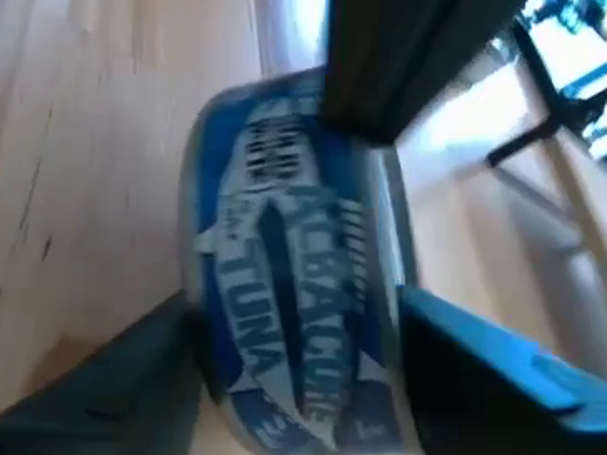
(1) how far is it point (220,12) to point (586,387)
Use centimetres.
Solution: 18.5
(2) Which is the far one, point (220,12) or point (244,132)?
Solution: point (220,12)
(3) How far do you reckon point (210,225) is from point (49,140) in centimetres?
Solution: 6.5
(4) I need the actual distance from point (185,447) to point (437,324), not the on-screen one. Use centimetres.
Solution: 4.5
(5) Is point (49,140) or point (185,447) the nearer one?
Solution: point (185,447)
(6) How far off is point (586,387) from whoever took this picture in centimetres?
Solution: 6.9
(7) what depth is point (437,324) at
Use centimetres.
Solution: 8.9
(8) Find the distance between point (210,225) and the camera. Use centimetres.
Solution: 8.5
